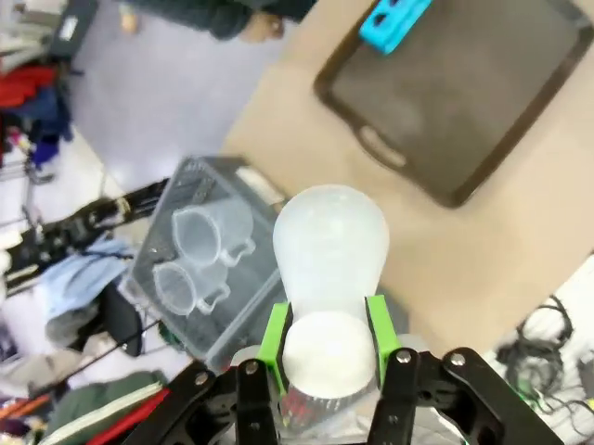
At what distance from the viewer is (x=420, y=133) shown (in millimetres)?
459

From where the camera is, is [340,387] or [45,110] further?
[45,110]

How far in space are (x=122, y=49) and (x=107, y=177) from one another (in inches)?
35.33

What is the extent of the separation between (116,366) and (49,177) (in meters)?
1.763

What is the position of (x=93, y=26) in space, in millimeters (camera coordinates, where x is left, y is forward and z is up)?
(1560, 1871, 1521)

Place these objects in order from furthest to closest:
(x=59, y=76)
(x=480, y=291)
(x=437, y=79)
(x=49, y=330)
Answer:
(x=59, y=76) → (x=49, y=330) → (x=480, y=291) → (x=437, y=79)

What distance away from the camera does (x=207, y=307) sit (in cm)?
57.7

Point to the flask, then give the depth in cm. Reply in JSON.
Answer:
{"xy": [329, 250], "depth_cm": 17.5}

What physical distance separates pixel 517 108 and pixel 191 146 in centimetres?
163.8

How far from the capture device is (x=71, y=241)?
0.985 meters

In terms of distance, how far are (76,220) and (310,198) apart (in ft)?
3.645

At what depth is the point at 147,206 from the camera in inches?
50.00

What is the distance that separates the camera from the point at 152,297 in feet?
1.983

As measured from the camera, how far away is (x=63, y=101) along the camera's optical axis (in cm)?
218.0

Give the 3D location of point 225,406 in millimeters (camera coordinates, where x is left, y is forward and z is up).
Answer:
(25, 99, -59)

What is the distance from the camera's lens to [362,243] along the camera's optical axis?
0.185 metres

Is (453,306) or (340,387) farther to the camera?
(453,306)

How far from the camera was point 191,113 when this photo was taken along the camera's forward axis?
5.530 feet
